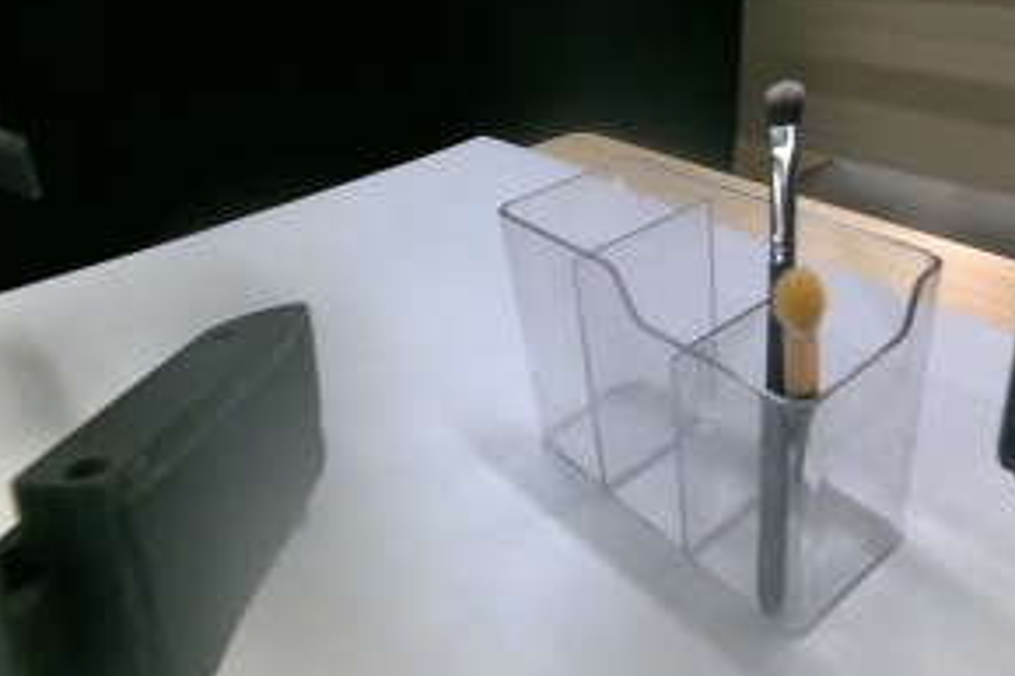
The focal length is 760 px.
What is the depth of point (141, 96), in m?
0.870
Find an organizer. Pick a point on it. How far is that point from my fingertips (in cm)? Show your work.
Where the fingertips would meet: at (654, 330), depth ≈ 11.2 cm
Organizer: at (761, 474), depth ≈ 19.3 cm
Forward = object depth - fingertip depth = 19.3 - 11.2 = 8.1 cm
Right of the fingertips ≈ 3.4 cm
Down from the fingertips ≈ 4.1 cm
Distance = sqrt(forward^2 + right^2 + down^2) = sqrt(8.1^2 + 3.4^2 + 4.1^2) = 9.7 cm
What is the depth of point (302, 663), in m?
0.225
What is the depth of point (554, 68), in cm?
117.2
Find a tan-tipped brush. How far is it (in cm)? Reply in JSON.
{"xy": [799, 295], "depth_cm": 13.4}
